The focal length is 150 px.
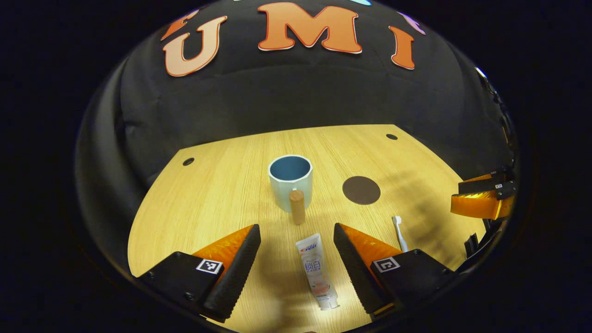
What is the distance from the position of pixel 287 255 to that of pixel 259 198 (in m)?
0.133

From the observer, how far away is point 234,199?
0.890 feet

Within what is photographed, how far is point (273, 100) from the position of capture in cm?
45.2

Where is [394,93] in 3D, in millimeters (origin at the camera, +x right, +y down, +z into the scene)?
(402, -348, 423)

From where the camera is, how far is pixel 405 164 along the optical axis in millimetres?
321

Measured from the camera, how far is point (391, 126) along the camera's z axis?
535 mm

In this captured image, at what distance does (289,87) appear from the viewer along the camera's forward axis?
42.7 centimetres

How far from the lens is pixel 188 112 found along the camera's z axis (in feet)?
1.342

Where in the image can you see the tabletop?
[222, 185]

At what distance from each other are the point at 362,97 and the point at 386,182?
15.92 inches

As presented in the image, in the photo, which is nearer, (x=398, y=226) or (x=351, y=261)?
(x=351, y=261)

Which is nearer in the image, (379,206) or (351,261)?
(351,261)

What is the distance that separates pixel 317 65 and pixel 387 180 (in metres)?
0.451

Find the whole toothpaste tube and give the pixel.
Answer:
(316,272)

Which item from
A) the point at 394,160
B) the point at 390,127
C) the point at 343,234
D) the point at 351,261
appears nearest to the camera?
the point at 351,261

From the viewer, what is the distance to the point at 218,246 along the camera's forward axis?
0.089m

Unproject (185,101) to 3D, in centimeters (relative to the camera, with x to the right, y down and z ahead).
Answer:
(-40.7, -28.6, 37.5)

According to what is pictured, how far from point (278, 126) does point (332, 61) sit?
343 millimetres

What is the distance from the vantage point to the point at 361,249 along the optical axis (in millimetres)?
86

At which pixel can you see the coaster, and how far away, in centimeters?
[360,190], 26.7 centimeters
